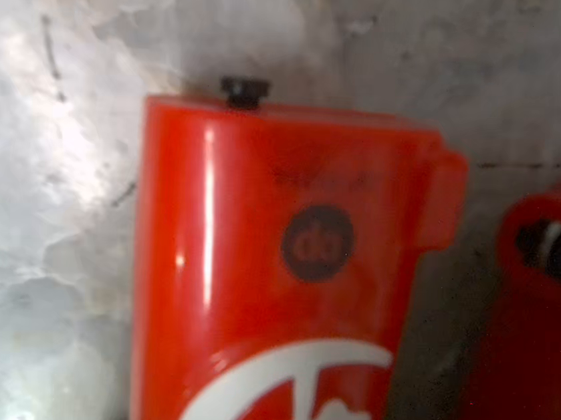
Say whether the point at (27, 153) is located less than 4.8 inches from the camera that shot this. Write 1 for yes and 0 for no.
1
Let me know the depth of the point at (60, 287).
around 3.1 inches
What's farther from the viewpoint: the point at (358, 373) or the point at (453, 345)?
the point at (453, 345)
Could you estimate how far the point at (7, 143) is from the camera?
around 2.7 inches
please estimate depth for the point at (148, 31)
around 2.6 inches
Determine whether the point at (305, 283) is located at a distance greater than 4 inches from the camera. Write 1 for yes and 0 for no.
0
